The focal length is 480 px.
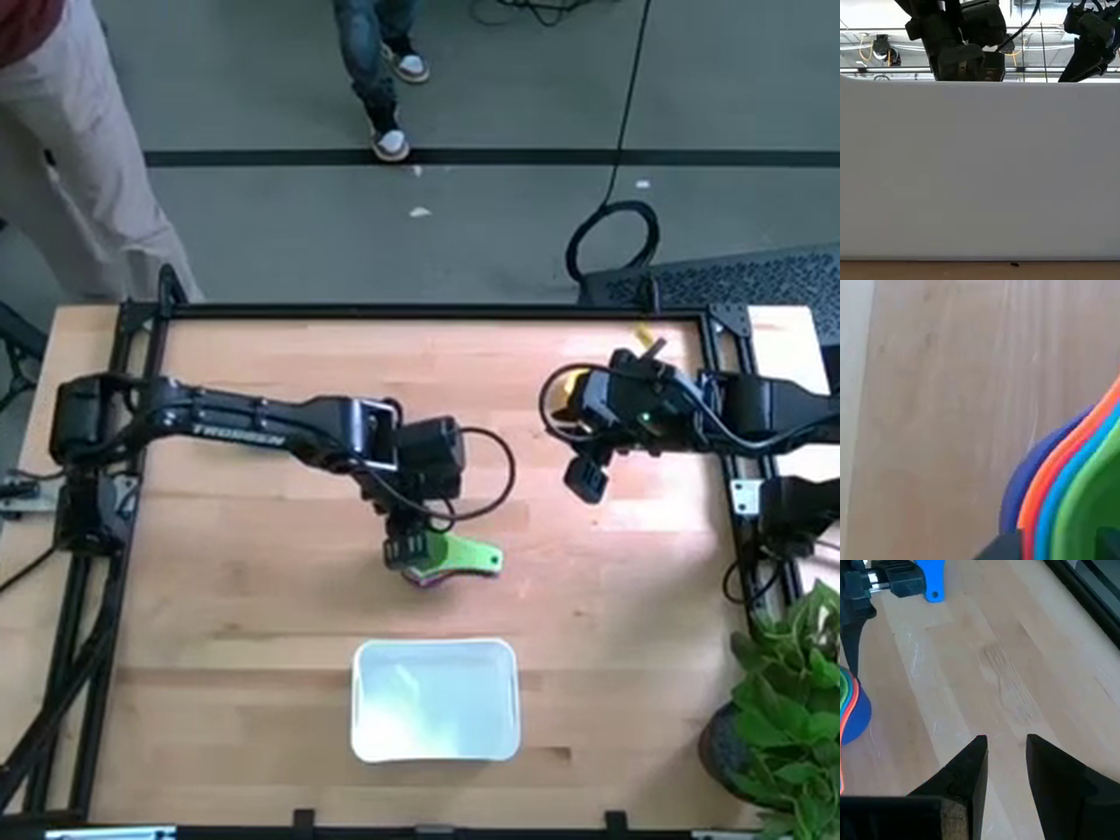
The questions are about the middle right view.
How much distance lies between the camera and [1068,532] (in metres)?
0.110

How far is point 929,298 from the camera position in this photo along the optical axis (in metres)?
0.175

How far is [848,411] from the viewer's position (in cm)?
17.0

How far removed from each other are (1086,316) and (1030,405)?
3.9 cm

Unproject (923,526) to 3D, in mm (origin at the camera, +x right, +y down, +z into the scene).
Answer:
(-20, 38, 168)

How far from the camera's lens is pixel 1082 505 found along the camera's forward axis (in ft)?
0.377

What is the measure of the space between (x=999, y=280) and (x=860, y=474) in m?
0.085

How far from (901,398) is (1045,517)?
0.081m

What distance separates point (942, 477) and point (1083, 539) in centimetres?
6.4

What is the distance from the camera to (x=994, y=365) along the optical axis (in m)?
0.175

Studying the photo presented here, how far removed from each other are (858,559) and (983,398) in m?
0.071

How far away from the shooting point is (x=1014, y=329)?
0.177 metres

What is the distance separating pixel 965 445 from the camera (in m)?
0.172

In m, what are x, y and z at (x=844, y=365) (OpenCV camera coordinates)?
(-0.046, -0.018, 0.171)

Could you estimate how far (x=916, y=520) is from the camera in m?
0.168

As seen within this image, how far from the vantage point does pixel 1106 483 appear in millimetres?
122

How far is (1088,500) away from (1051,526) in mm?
14

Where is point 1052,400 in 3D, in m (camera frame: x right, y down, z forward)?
(0.027, -0.007, 0.176)
